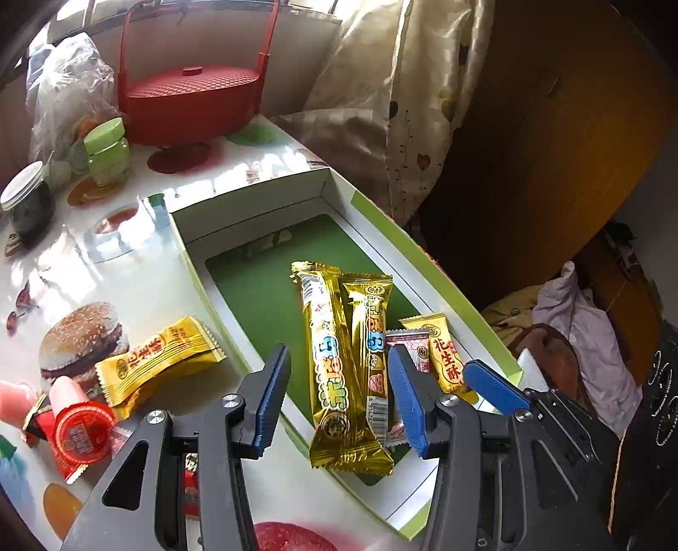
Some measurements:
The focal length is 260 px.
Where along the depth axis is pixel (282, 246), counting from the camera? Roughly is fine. 8 inches.
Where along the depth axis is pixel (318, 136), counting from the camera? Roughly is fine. 20 inches.
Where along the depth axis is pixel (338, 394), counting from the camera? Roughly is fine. 4 inches.
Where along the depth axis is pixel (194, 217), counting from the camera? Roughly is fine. 6 inches.
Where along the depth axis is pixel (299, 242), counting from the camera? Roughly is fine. 8 inches.
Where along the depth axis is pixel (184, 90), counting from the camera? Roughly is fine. 8 inches.
